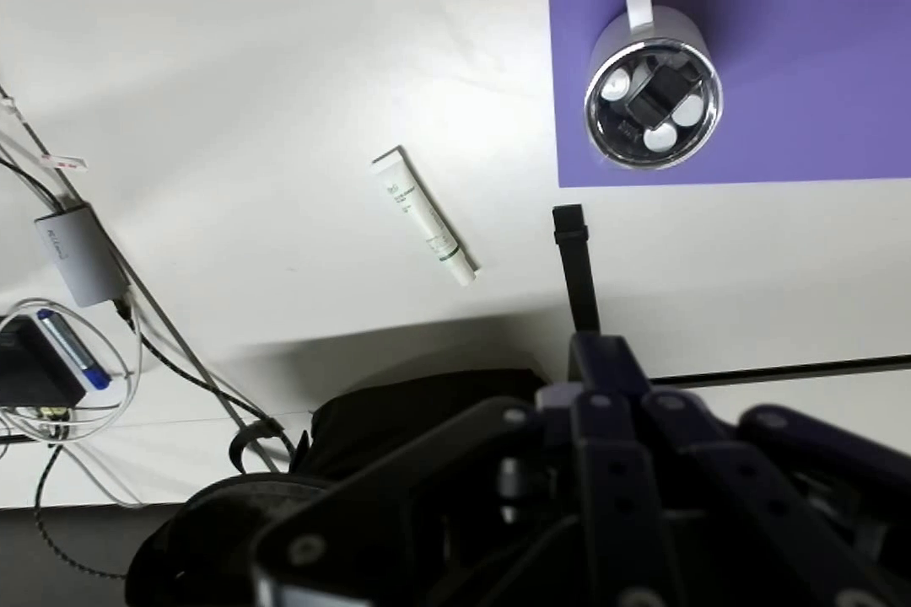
With pixel x increasing to the right, is the grey adapter's x-coordinate minus the image centre's x negative or positive?

negative

In image pixel coordinates, with x growing rightward, does the grey adapter have a larger x value than the white tube?

no

